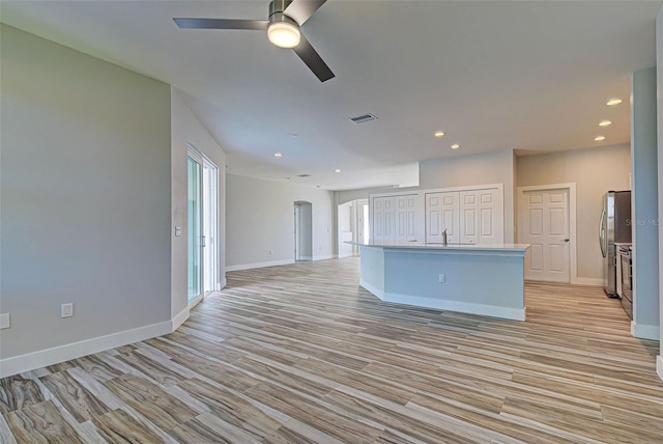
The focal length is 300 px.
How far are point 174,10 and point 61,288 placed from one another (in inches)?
99.8

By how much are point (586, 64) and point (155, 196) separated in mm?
4601

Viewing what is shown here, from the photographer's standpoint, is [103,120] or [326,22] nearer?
[326,22]

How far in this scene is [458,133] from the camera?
503 centimetres

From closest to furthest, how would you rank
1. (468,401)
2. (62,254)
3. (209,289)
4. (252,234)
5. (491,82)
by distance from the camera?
(468,401) < (62,254) < (491,82) < (209,289) < (252,234)

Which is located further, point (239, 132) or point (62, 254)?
point (239, 132)

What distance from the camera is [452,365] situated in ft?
8.23

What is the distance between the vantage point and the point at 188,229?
4.11 m

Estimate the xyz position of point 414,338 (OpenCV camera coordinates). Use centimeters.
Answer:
(87, 122, 313)

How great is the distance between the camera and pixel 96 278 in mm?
2871

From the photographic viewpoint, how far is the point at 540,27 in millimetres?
2367

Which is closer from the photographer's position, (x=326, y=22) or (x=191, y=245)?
(x=326, y=22)

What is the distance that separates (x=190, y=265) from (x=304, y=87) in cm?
313

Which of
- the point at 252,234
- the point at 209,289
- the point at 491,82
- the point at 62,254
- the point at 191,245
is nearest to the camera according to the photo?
the point at 62,254

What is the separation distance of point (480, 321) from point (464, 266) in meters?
0.72

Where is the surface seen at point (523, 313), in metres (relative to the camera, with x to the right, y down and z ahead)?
(2.36, 1.13, 3.68)

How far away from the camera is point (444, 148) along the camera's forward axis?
19.7 feet

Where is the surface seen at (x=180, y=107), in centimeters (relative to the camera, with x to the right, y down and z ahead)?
(-187, -142, 371)

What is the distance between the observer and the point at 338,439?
166 cm

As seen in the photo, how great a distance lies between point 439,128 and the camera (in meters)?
4.77

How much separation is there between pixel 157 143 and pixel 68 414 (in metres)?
2.52

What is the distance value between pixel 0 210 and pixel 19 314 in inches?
34.2

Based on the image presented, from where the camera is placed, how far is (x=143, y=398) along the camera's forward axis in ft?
6.79
